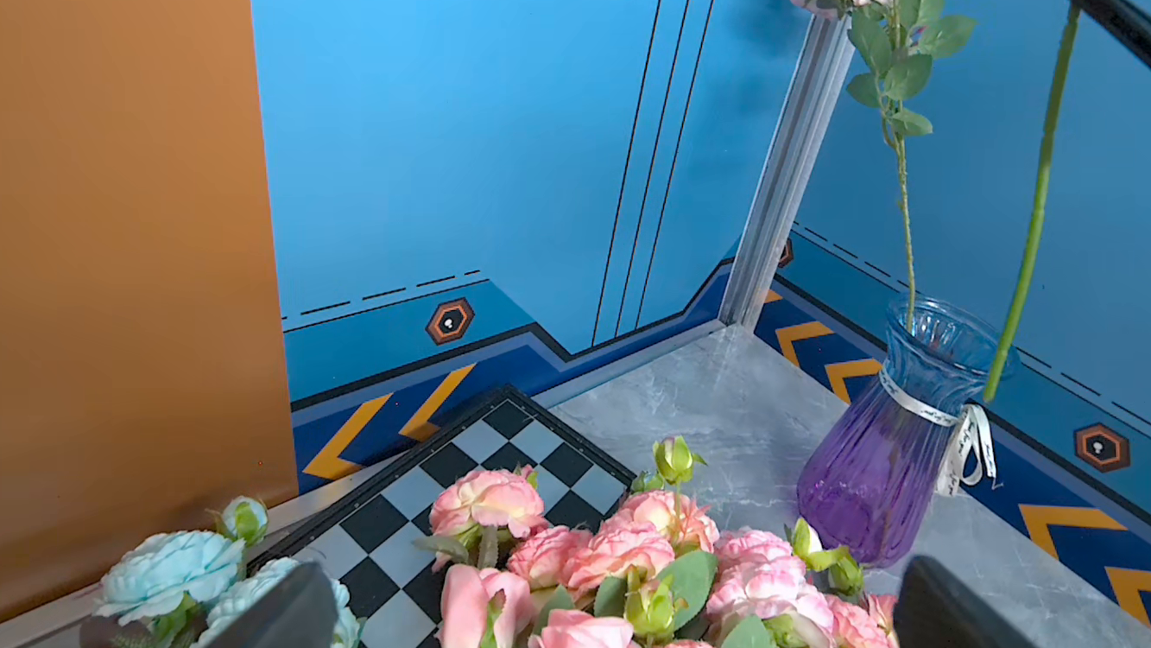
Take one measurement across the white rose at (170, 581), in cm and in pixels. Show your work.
Actual span ≈ 3.8 cm
Endpoints: (160, 534), (176, 608)
Apparent span = √((176 - 160)² + (608 - 534)²) = 76 px
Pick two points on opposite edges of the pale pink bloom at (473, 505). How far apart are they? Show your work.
Actual span ≈ 7.4 cm
Endpoints: (433, 505), (543, 505)
Apparent span = 543 - 433 = 110 px
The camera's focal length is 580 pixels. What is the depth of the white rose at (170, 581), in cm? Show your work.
Distance = focal length × actual span / apparent span = 580 × 3.8 / 76 = 29.0 cm
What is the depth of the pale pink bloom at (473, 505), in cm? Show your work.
Distance = focal length × actual span / apparent span = 580 × 7.4 / 110 = 39.0 cm
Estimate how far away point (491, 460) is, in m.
0.50
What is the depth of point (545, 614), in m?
0.34
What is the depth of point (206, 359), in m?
0.40
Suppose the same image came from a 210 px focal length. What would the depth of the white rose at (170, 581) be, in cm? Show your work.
Distance = focal length × actual span / apparent span = 210 × 3.8 / 76 = 10.5 cm
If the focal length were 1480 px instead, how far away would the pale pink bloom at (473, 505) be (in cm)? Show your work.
Distance = focal length × actual span / apparent span = 1480 × 7.4 / 110 = 99.6 cm
